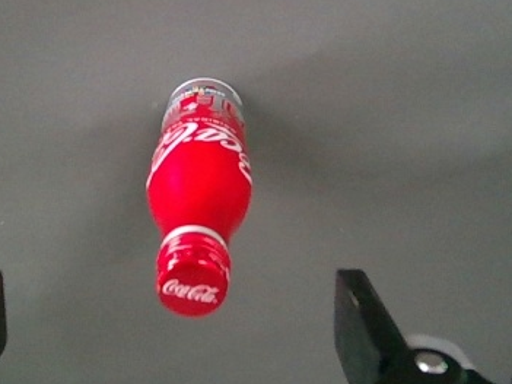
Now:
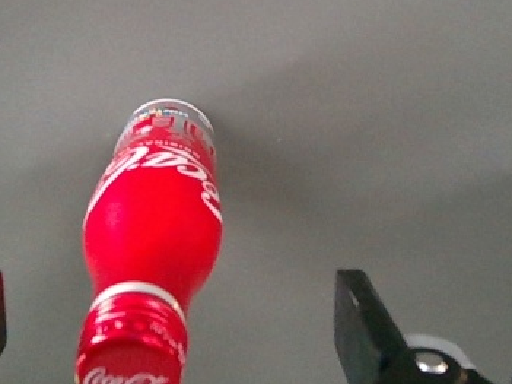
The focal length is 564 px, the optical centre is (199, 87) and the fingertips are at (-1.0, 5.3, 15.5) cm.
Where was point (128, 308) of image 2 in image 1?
[191, 242]
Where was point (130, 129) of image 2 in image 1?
[178, 103]
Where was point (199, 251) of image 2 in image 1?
[236, 205]
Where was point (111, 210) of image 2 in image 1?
[171, 174]
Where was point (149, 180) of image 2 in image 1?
[199, 151]
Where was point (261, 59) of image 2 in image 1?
[287, 48]
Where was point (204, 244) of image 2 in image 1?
[240, 200]
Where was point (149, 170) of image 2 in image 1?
[199, 143]
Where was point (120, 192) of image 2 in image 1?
[178, 159]
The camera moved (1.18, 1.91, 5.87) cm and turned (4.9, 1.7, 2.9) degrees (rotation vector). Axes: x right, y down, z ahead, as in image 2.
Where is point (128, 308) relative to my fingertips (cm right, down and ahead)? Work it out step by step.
Match in image 1: (191, 242)
Lens distortion: small
Corrected for the turn = (191, 242) rotated by (-4.9, -1.7, -2.9) degrees = (183, 296)
Parallax in x = 183 - 128 = 55 px
Pixels from centre = 183 - 199 = -16 px
Depth = (focal length * move right - pixels from centre * move ahead) / parallax = (564 * 1.18 - (-16) * 5.87) / 55 = (665.52 - (-93.92)) / 55 = 759.44 / 55 = 13.8 cm
Right of the camera = (x - centre x) * depth / focal length = (128 - 199) * 13.8 / 564 = -1.7 cm
Down from the camera = (y - centre y) * depth / focal length = (308 - 87) * 13.8 / 564 = 5.4 cm
From the fingertips = (right, down, depth) - fingertips = (-1.7, 5.4, 13.8) - (-1.0, 5.3, 15.5) = (-0.7, 0.1, -1.7) cm
Would closing now pinch that exact spot? yes
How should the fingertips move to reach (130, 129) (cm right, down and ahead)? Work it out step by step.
Match in image 1: (178, 103)
Lens distortion: small
Corrected for the turn = (178, 103) rotated by (-4.9, -1.7, -2.9) degrees = (163, 153)
Parallax in x = 163 - 130 = 33 px
Pixels from centre = 163 - 199 = -36 px
Depth = (focal length * move right - pixels from centre * move ahead) / parallax = (564 * 1.18 - (-36) * 5.87) / 33 = (665.52 - (-211.32)) / 33 = 876.84 / 33 = 26.6 cm
Right of the camera = (x - centre x) * depth / focal length = (130 - 199) * 26.6 / 564 = -3.3 cm
Down from the camera = (y - centre y) * depth / focal length = (129 - 87) * 26.6 / 564 = 2.0 cm
From the fingertips = (right, down, depth) - fingertips = (-3.3, 2.0, 26.6) - (-1.0, 5.3, 15.5) = (-2.3, -3.3, 11.1) cm
Would closing now pinch that exact spot? no
